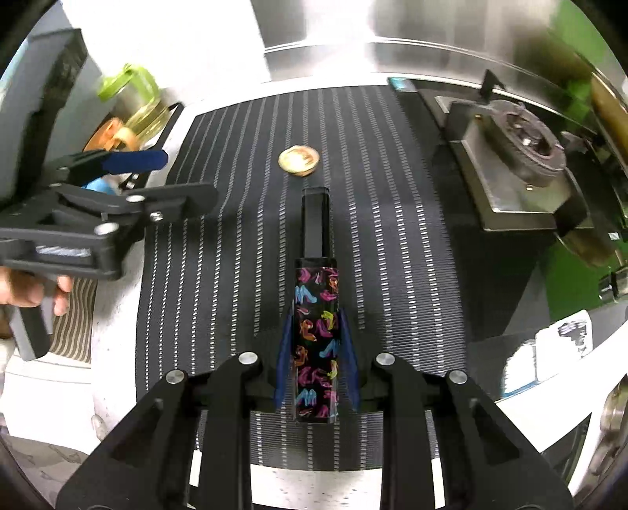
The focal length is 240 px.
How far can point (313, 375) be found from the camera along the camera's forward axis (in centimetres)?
9.8

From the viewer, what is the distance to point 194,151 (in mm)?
270

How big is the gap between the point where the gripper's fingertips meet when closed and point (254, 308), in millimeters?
74

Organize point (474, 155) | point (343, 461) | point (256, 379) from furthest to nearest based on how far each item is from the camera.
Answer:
point (474, 155), point (343, 461), point (256, 379)

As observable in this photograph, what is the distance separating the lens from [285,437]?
0.474 ft

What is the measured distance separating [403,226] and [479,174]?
0.347 feet

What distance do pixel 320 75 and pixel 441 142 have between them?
21.9cm

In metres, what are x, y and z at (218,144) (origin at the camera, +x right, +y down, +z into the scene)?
(-0.119, -0.139, 0.266)

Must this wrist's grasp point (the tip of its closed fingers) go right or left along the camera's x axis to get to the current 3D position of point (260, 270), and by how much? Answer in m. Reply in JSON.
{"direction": "left", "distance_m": 0.045}

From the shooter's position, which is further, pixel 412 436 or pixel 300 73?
pixel 300 73

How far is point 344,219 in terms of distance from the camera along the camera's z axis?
0.663 ft

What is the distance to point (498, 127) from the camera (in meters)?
0.171

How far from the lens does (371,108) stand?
0.255 meters

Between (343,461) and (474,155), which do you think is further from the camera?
(474,155)

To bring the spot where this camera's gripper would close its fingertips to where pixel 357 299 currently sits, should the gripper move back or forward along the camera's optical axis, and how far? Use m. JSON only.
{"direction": "forward", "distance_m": 0.048}

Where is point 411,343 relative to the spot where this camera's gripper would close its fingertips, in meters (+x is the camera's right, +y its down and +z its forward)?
(0.071, 0.029, 0.030)

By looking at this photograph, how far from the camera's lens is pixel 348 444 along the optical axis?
0.449ft

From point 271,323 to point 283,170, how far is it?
0.147m

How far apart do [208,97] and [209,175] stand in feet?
0.678

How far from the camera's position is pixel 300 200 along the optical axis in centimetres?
21.4

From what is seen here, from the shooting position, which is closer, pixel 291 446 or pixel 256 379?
pixel 256 379

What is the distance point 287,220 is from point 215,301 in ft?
0.308

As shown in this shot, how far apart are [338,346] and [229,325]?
0.371 feet

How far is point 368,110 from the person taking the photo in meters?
0.253

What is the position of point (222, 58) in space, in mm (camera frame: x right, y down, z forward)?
(-140, -304, 264)

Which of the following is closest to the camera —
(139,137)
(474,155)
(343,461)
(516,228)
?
(343,461)

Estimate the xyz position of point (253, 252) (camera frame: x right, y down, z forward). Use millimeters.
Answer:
(-51, -2, 203)
